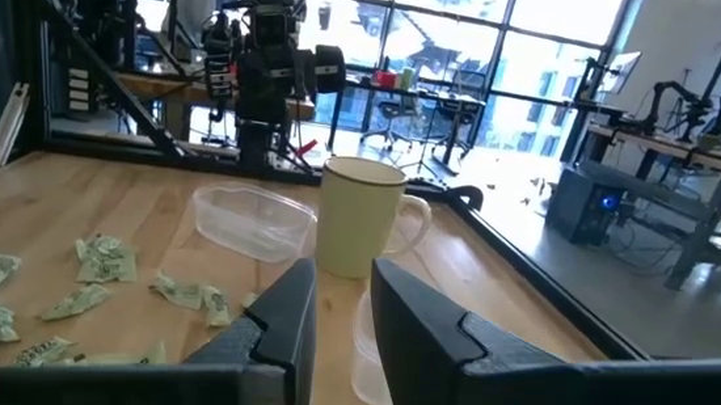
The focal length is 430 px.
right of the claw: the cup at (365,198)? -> Yes
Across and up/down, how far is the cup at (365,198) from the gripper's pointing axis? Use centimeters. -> 4.3 cm to the right, 9.0 cm down
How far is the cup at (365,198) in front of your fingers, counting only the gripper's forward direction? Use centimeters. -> 31.9 cm
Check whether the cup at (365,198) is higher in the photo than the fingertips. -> Yes
